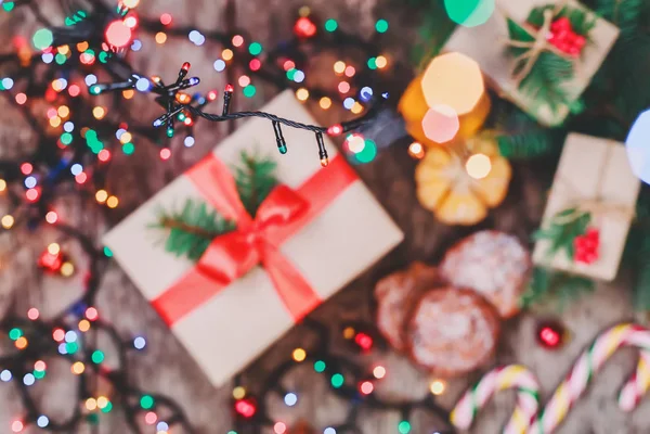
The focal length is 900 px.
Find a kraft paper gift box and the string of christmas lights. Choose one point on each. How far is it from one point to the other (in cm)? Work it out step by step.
Kraft paper gift box: at (258, 289), depth ≈ 75.9 cm
String of christmas lights: at (183, 105), depth ≈ 60.4 cm
Difference in the image plane ≈ 14.1 cm
Depth difference = 75.9 - 60.4 = 15.5 cm
Distance = sqrt(difference in the image plane^2 + depth difference^2) = sqrt(14.1^2 + 15.5^2) = 21.0 cm
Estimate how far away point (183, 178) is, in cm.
76.6
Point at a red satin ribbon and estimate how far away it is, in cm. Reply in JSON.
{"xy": [254, 238], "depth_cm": 75.1}
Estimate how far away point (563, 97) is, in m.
0.74
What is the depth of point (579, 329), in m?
0.77
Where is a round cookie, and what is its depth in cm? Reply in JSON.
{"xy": [490, 268], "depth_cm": 76.3}
